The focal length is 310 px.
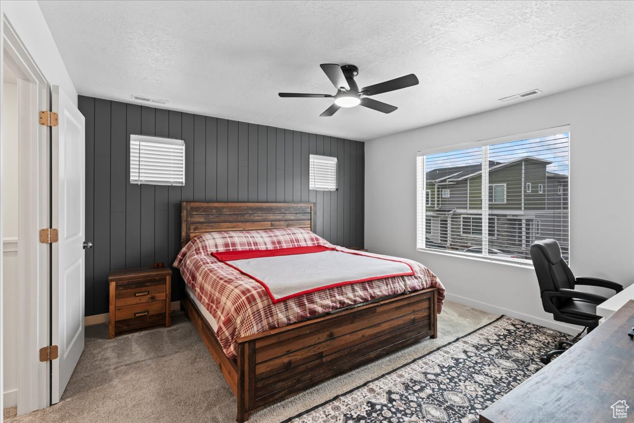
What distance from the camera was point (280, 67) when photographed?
2.63 m

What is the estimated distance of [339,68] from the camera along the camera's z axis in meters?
2.20

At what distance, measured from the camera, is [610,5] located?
71.6 inches

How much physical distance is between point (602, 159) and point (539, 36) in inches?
61.8

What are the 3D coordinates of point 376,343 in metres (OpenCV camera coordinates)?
(0.49, 1.10, 2.56)

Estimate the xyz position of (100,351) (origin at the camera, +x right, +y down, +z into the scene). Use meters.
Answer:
(-1.95, 1.26, 2.76)

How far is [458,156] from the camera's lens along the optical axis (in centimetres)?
422

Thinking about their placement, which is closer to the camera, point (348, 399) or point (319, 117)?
point (348, 399)

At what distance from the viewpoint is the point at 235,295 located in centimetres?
212

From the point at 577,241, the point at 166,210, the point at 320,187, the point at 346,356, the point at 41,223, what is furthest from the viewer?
the point at 320,187

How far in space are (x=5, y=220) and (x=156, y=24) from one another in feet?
5.64

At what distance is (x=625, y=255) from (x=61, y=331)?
4601 millimetres

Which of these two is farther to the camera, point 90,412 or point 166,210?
point 166,210

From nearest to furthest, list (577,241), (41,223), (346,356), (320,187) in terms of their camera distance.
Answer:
(41,223)
(346,356)
(577,241)
(320,187)

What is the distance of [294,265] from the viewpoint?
295 centimetres

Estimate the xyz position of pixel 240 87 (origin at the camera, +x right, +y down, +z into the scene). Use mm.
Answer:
(-770, -1242, 3086)

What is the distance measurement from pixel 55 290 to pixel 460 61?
3.40 metres

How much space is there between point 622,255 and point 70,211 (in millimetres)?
4663

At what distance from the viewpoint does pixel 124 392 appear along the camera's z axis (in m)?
2.19

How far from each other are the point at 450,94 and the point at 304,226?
266 cm

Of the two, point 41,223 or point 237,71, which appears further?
point 237,71

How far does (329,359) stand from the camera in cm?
228

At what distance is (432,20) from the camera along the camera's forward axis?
1977 mm
